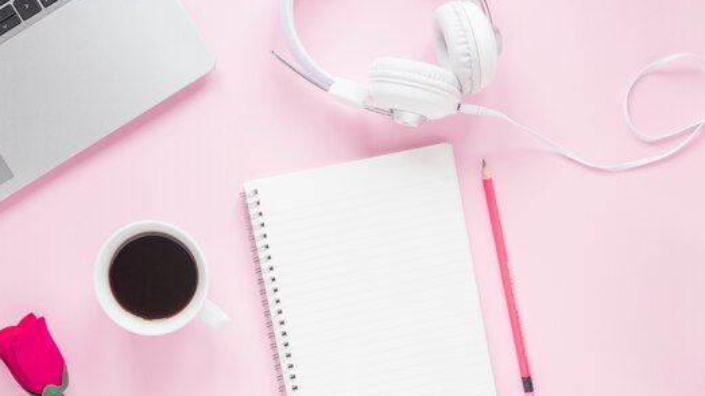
If you measured straight from the pink pencil at (507,282) to the headphone ear cup at (467,45) with a ruler, what would you get? Answer: About 19.8 cm apart.
how long is the headphone ear cup at (467,45) actually, not in the image Answer: Estimated 6.8 cm.
How broad is the white coffee mug? Answer: Just about 8.3 cm.
